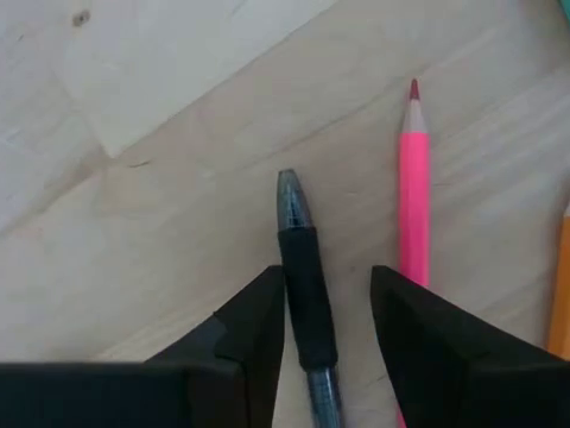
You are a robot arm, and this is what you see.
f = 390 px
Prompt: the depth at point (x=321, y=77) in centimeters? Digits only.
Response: 10.3

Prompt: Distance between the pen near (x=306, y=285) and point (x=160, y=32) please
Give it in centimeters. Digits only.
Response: 8.0

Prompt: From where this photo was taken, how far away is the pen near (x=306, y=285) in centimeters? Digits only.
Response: 10.3

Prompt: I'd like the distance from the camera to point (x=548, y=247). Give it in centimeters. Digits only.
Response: 10.1

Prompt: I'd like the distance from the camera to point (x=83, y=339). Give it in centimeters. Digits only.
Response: 12.0

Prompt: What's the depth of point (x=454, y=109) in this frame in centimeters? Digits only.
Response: 10.0

